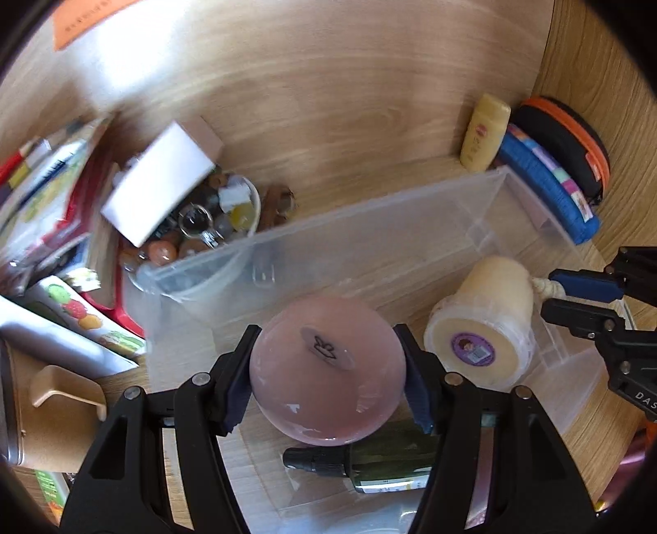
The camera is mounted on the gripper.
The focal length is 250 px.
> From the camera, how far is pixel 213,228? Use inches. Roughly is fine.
6
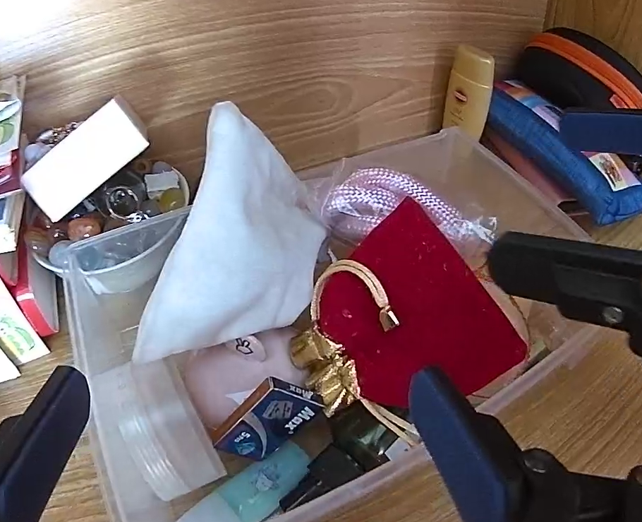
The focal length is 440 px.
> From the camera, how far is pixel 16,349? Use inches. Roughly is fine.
8
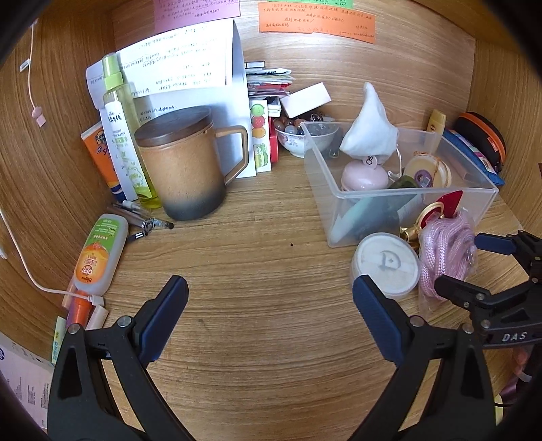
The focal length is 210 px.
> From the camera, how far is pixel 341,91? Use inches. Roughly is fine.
13
